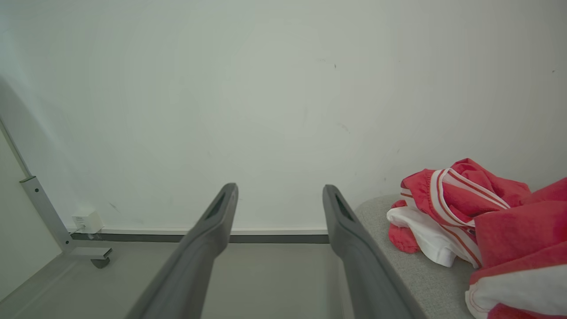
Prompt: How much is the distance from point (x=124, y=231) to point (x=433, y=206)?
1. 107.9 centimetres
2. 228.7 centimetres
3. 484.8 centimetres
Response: 1

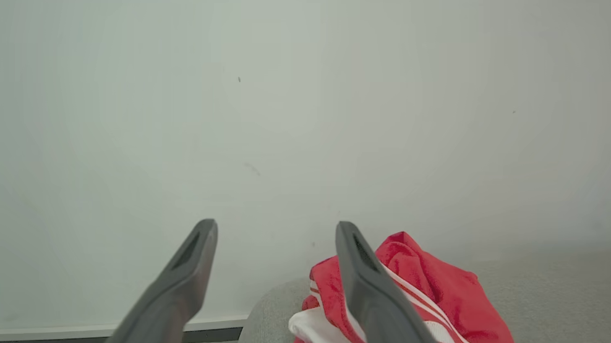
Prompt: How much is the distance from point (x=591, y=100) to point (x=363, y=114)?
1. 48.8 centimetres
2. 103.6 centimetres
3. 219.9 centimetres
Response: 1

